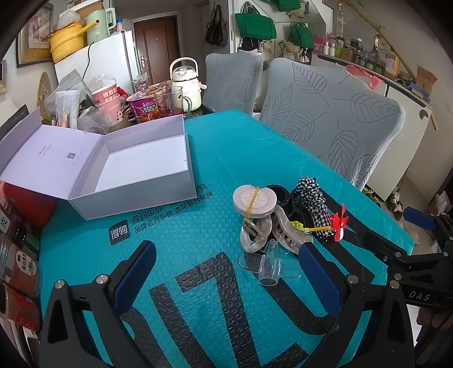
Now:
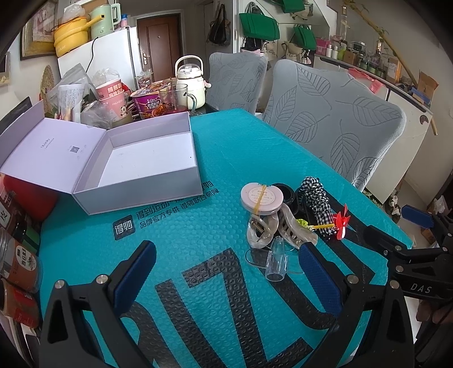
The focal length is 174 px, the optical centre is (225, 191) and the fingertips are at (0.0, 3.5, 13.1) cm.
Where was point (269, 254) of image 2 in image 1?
[262, 258]
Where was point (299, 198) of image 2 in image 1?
[294, 199]
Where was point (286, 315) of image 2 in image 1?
[281, 320]
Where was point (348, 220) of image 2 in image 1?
[346, 220]
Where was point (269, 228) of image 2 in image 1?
[262, 232]
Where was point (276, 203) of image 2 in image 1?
[269, 206]
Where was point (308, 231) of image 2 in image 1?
[302, 233]
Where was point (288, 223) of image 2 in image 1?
[282, 226]
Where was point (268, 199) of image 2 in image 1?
[261, 201]
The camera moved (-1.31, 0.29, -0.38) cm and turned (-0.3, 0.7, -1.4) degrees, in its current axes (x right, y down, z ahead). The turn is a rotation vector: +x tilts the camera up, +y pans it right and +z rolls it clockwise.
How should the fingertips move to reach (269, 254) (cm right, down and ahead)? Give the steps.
Same point in image 1: (262, 258)
Lens distortion: small
With the camera's turn undone = (262, 258) rotated by (0.3, -0.7, 1.4) degrees = (258, 258)
Disparity in x = 258 - 269 = -11 px
Pixels from centre = 258 - 225 = 33 px
Depth = (focal length * move right - pixels from centre * move ahead) / disparity = (174 * (-1.31) - 33 * (-0.38)) / (-11) = (-227.94 - (-12.54)) / (-11) = -215.4 / (-11) = 19.6 cm
Right of the camera ≈ 5.3 cm
Down from the camera ≈ 7.6 cm
From the fingertips = (right, down, depth) - fingertips = (5.3, 7.6, 19.6) - (0.0, 3.5, 13.1) = (5.3, 4.1, 6.5) cm
Between the fingers? no
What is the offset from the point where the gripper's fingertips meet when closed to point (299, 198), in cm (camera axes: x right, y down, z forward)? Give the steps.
Same point in image 1: (294, 199)
Lens distortion: small
With the camera's turn undone = (294, 199) rotated by (0.3, -0.7, 1.4) degrees = (291, 200)
Disparity in x = 291 - 299 = -8 px, too small to triangulate
Depth by eye ≈ 24.6 cm
Right of the camera ≈ 11.2 cm
Down from the camera ≈ 1.1 cm
From the fingertips = (right, down, depth) - fingertips = (11.2, 1.1, 24.6) - (0.0, 3.5, 13.1) = (11.2, -2.4, 11.5) cm
Between the fingers? no
